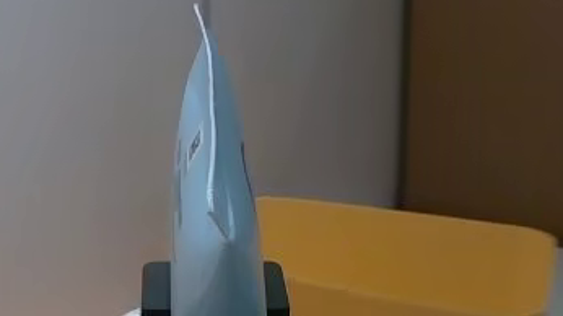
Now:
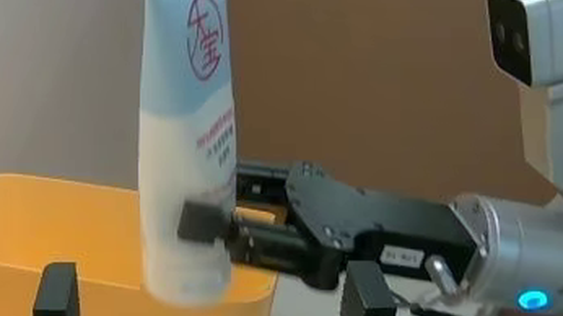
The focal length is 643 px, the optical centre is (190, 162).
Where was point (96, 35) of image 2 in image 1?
[335, 62]
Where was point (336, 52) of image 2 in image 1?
out of view
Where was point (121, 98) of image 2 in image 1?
[359, 120]
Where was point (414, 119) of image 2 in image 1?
out of view
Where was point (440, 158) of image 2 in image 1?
out of view
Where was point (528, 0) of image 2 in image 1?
out of view
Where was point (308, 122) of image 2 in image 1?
out of view
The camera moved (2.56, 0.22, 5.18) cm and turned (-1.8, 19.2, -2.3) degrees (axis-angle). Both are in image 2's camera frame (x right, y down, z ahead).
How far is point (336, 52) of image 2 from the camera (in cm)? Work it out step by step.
Match in image 1: out of view, so can't triangulate
Depth ≈ 83.8 cm
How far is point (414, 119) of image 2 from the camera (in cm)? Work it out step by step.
Match in image 1: out of view, so can't triangulate
Depth ≈ 81.4 cm
